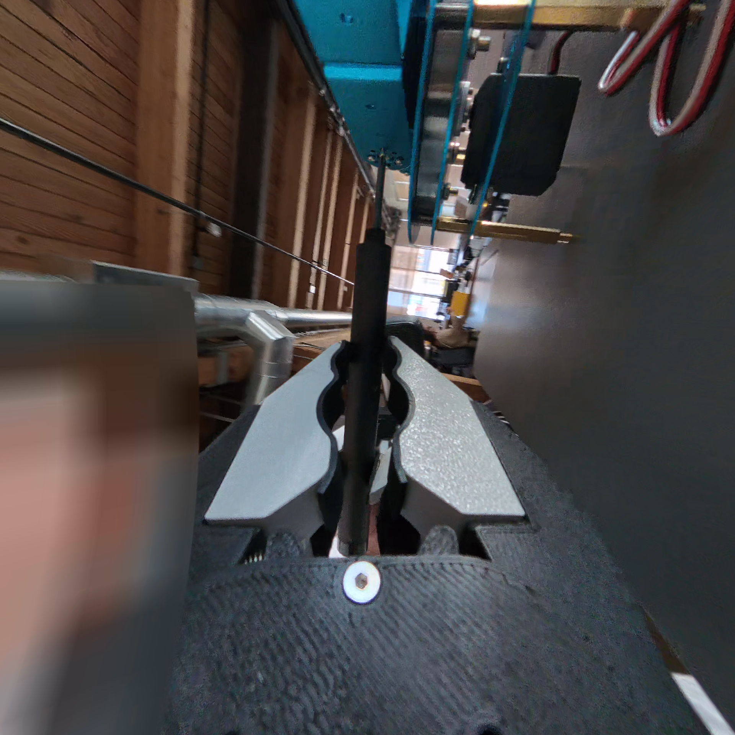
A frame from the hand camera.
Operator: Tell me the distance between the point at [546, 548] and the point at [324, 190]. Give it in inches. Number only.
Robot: 223.3
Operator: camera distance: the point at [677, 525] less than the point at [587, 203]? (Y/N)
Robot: Y
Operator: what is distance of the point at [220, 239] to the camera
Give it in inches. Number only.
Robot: 129.9
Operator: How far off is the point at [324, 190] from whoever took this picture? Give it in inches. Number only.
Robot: 193.1
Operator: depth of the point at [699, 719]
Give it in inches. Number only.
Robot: 1.6
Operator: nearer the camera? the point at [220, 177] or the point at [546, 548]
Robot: point at [546, 548]
